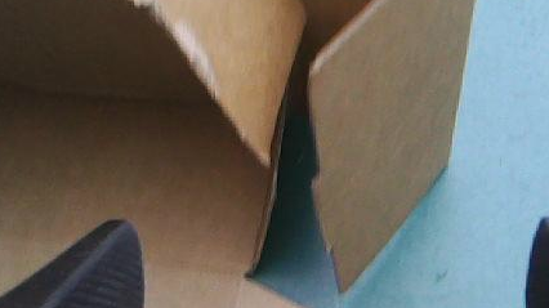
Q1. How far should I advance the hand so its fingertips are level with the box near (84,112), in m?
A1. That'd be 0.262 meters.

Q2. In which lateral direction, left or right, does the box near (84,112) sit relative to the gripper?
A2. Left for the box near (84,112).

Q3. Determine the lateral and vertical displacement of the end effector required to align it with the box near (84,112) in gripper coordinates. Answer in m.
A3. Shift 0.149 meters to the left and 0.076 meters down.

